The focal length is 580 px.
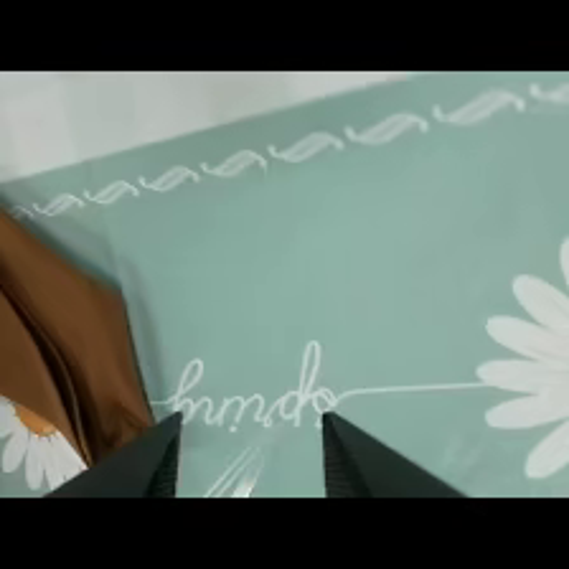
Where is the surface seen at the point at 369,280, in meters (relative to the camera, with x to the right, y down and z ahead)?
(0.057, -0.016, 0.269)

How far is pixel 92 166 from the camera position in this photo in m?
0.308

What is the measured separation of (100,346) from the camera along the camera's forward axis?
1.082 feet

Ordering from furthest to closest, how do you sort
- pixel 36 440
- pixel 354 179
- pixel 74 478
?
pixel 36 440 > pixel 354 179 > pixel 74 478

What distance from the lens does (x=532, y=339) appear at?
0.249 m

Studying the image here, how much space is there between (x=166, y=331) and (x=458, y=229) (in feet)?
0.521

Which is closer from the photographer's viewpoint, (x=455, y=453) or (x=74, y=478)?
(x=74, y=478)

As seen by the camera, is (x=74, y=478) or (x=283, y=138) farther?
(x=283, y=138)

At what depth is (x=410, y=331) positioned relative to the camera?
0.268 metres

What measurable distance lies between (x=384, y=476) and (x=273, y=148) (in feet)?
0.566

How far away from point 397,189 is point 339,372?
9.2cm

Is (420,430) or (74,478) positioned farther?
(420,430)

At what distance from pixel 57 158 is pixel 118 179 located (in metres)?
0.039

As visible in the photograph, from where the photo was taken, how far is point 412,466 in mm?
151

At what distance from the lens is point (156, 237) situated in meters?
0.305

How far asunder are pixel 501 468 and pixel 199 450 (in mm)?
159

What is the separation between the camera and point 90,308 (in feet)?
1.070

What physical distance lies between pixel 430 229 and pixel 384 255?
22 millimetres

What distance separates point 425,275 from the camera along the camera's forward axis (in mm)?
259

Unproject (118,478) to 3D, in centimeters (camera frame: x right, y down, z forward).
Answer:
(-3.1, 3.9, 13.9)

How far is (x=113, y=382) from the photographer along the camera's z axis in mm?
333

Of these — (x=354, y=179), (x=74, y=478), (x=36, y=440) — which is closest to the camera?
(x=74, y=478)

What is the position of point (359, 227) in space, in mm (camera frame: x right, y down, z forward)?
(51, -40, 264)
